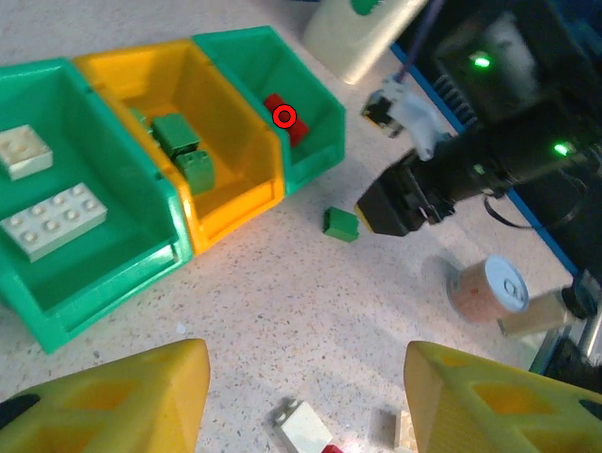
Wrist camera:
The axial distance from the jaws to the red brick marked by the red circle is 40 centimetres.
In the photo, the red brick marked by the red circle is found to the left of the gripper.
